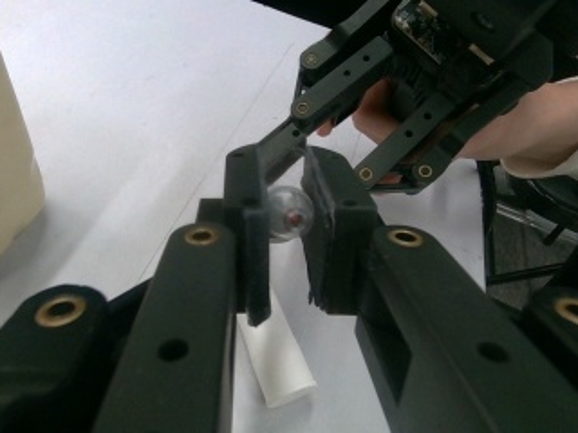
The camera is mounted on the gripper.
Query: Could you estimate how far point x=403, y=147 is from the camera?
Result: around 15.8 cm
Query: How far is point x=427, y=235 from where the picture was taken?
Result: around 8.2 cm
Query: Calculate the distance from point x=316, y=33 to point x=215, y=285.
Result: around 43.0 cm
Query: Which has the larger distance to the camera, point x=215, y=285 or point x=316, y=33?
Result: point x=316, y=33
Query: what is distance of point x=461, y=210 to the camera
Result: around 31.5 cm
